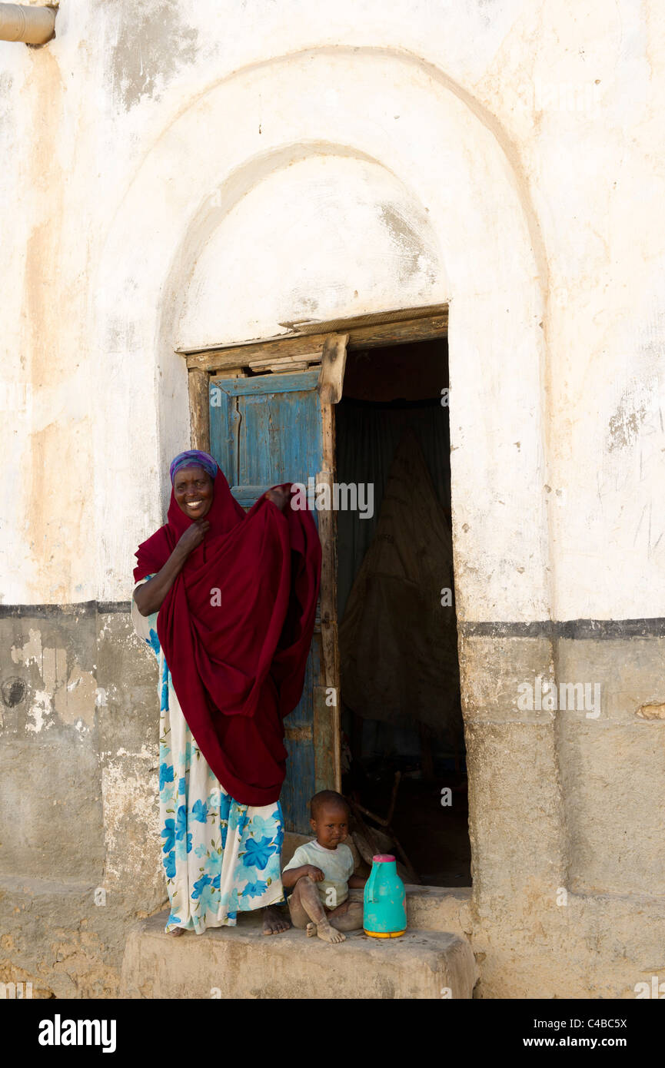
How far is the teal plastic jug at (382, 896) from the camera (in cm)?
343.4
